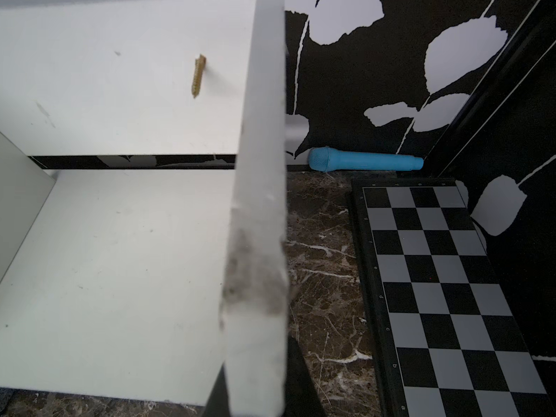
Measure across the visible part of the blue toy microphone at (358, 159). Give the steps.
Actual size ≈ 23.3 cm
Edge pixels: (308, 159), (423, 159)
Apparent size = 423 - 308 = 115 px
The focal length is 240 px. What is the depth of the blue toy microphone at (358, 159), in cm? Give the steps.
Depth = focal length · actual size / apparent size = 240 · 23.3 / 115 = 48.6 cm
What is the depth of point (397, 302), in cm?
33.1
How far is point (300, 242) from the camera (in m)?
0.428
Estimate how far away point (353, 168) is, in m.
0.485
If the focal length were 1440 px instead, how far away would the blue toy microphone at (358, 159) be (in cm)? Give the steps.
Depth = focal length · actual size / apparent size = 1440 · 23.3 / 115 = 291.8 cm
